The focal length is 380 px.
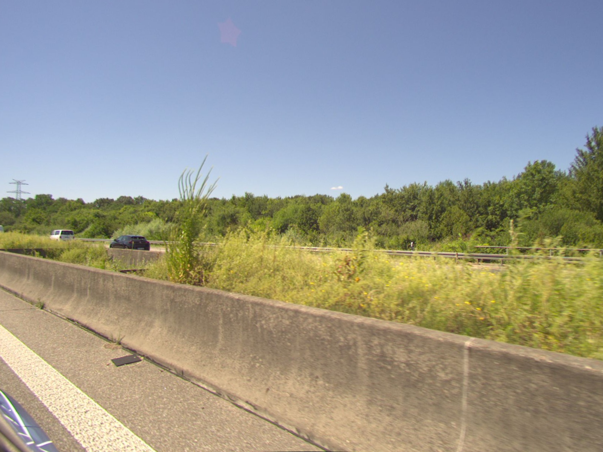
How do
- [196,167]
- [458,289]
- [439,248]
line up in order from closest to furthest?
1. [458,289]
2. [439,248]
3. [196,167]

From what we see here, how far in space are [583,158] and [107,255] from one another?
3784 centimetres

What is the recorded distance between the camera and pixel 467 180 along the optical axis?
50.2 meters

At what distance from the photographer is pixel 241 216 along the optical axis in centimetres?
6803

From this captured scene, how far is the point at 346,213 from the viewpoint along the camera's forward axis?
51.5 meters

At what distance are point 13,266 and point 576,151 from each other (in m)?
39.9

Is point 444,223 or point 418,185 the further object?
point 418,185

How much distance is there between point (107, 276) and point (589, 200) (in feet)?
122

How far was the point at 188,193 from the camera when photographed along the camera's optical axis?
187 inches

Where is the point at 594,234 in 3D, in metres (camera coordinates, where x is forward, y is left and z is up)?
(20.67, -16.45, -0.44)

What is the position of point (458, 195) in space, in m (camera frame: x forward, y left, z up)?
(49.13, -20.83, 3.93)

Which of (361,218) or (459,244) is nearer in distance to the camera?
(459,244)

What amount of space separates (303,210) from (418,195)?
21.0 metres

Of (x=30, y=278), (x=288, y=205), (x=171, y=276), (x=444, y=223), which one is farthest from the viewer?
(x=288, y=205)

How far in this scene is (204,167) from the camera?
15.1 feet

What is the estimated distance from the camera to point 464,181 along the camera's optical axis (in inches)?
1966

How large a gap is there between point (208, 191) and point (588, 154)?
130 feet

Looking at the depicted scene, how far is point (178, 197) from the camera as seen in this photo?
4620 mm

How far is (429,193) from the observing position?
44.5m

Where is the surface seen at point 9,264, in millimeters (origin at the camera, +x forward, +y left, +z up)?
(9771, 7406, -953)

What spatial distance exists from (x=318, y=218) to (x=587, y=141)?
3631 centimetres

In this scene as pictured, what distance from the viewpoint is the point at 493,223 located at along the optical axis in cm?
4613

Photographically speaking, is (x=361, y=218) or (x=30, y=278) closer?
(x=30, y=278)
